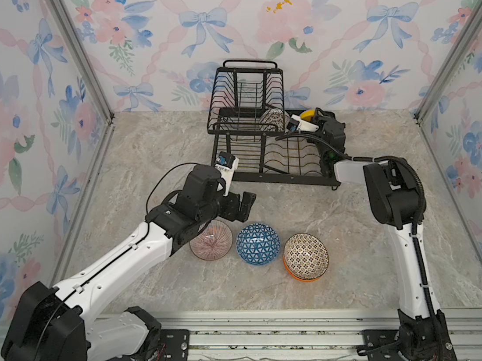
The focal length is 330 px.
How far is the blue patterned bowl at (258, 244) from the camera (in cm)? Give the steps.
Physical size ≈ 11.4 cm
Edge pixels: (258, 222), (258, 266)
Apparent size = 266 − 222 = 44 px
Distance = focal length × physical size ÷ apparent size = 330 × 11.4 ÷ 44 = 85.5 cm
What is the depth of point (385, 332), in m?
0.77
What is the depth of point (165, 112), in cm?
124.2
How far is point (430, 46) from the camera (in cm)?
105.1
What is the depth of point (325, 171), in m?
0.91
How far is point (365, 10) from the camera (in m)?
0.97
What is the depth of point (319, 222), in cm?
95.5
